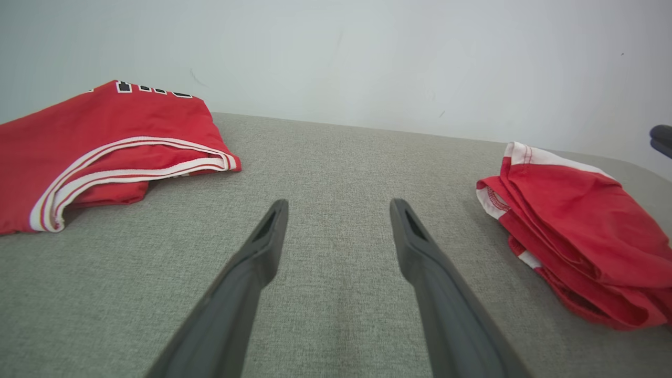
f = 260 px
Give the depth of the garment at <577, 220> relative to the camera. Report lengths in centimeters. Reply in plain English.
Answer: The z-distance from the camera to the garment at <577, 220> is 18.9 cm.
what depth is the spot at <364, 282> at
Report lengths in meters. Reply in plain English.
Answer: From where the picture was taken, the spot at <364, 282> is about 0.178 m away.
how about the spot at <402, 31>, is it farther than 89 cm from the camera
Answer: No.
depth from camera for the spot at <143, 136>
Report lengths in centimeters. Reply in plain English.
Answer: The camera sees the spot at <143, 136> at a depth of 24.8 cm.
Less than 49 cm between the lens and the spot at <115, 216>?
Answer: Yes.
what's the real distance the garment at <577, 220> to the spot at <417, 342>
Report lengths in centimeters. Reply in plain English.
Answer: distance from the garment at <577, 220> to the spot at <417, 342> is roughly 15.5 cm
